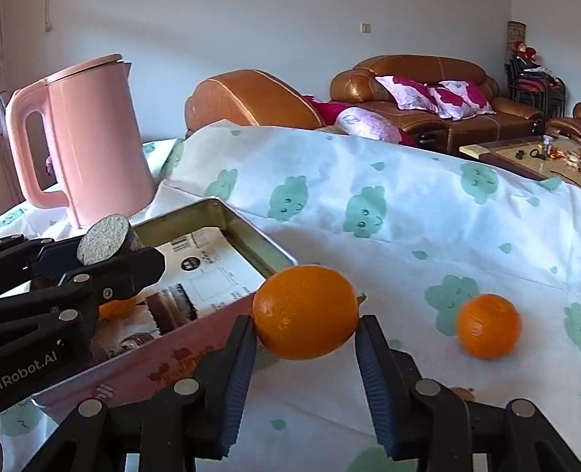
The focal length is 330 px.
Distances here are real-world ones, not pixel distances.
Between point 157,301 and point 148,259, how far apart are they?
0.077m

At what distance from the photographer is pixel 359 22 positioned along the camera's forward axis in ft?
7.633

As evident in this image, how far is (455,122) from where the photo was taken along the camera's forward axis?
211.2 centimetres

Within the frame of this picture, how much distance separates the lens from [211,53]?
2038 millimetres

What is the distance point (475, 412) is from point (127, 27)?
2.461 m

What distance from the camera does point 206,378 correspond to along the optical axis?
0.263 feet

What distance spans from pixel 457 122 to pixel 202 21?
198.1 cm

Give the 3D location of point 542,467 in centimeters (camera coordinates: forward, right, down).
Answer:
(4.2, 5.4, 5.1)

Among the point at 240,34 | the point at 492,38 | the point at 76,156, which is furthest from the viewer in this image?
the point at 492,38

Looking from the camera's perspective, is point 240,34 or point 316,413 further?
point 240,34

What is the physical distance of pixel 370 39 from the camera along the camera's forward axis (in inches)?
96.08

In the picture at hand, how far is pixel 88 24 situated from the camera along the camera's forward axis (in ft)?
5.058

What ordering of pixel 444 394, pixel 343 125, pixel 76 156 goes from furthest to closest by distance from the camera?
pixel 343 125 > pixel 76 156 > pixel 444 394

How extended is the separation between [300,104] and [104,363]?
123.1cm

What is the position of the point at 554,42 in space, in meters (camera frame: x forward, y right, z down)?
(2.454, 3.131, -2.363)

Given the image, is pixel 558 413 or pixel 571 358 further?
pixel 571 358

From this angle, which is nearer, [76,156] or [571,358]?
[571,358]

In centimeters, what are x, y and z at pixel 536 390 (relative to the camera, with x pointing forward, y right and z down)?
(15.1, 15.8, 10.0)

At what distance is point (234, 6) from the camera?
192.0cm

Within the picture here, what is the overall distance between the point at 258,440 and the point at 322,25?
9.067 feet

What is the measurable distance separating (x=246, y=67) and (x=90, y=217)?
219.5cm

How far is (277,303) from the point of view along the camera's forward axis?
11.1cm

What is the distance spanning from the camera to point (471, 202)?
0.932 ft
